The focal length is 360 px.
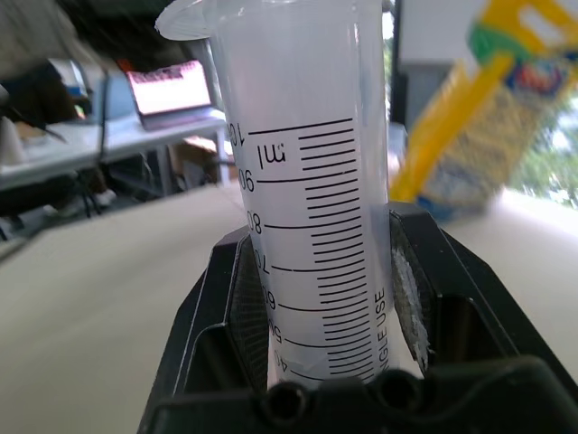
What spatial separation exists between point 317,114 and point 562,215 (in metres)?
0.497

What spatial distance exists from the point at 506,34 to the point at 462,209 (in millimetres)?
198

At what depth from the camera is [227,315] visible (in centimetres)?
6.2

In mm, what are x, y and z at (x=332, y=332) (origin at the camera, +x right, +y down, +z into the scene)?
(11, 26, 80)

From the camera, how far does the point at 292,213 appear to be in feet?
0.236

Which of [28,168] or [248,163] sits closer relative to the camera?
[248,163]

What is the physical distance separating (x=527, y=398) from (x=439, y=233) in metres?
0.032

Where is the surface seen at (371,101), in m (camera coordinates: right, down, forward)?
(0.017, -0.023, 0.070)

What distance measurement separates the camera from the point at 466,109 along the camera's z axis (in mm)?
361

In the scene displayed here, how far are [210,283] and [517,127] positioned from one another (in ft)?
1.390

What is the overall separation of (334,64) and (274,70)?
0.44 inches

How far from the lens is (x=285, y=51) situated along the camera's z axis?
64 mm

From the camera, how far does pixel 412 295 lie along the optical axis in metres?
0.070

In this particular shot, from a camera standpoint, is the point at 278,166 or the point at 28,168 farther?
the point at 28,168

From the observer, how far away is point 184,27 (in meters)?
0.082

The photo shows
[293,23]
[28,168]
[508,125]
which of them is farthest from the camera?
[28,168]

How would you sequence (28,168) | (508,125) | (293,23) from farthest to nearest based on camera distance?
(28,168), (508,125), (293,23)

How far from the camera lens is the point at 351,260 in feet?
0.246

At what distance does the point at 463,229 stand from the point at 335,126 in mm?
402

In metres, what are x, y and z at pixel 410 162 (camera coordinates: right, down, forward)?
(0.144, -0.062, 0.407)

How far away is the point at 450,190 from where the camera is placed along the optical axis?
1.383 feet

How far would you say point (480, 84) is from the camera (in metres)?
0.343

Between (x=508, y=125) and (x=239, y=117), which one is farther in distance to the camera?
(x=508, y=125)
